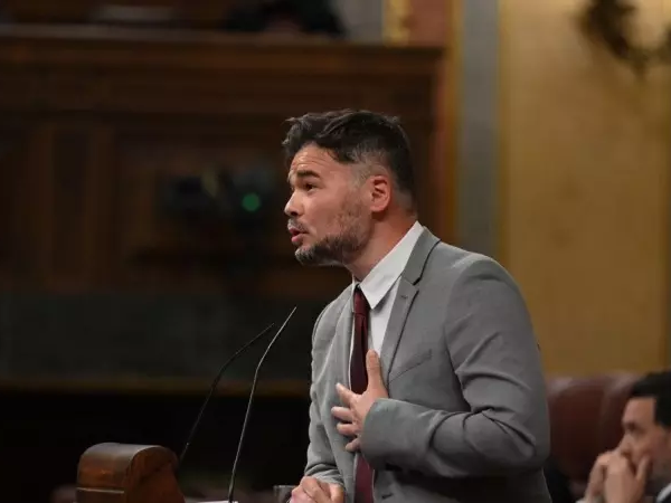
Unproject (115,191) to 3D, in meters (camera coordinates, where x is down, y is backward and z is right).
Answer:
(-0.22, -11.44, -0.80)

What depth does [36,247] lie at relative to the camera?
11354 millimetres

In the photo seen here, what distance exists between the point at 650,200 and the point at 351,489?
9620mm

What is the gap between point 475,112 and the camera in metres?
13.8

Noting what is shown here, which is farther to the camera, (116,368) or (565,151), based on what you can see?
(565,151)

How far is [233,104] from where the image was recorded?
11681mm

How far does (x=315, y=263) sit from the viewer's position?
15.0 ft

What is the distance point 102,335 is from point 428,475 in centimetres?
711

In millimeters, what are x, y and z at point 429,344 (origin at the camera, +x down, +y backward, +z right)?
(127, -4261, 128)

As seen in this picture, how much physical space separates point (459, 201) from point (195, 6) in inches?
58.3

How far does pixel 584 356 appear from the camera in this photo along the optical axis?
13.9 metres

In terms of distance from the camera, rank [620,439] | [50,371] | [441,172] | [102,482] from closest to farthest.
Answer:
[102,482]
[620,439]
[50,371]
[441,172]

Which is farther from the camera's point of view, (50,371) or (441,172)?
(441,172)

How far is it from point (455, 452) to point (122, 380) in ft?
23.8

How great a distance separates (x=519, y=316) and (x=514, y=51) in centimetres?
965

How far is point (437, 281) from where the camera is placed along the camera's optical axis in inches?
171

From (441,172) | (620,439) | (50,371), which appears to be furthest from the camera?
(441,172)

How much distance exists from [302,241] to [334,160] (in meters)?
0.13

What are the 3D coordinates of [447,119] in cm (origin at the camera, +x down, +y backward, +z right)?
(-58, -1384, 49)

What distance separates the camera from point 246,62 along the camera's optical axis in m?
11.7

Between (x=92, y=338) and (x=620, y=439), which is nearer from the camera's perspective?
(x=620, y=439)

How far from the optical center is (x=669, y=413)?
7072 mm

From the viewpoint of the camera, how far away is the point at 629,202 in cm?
1393
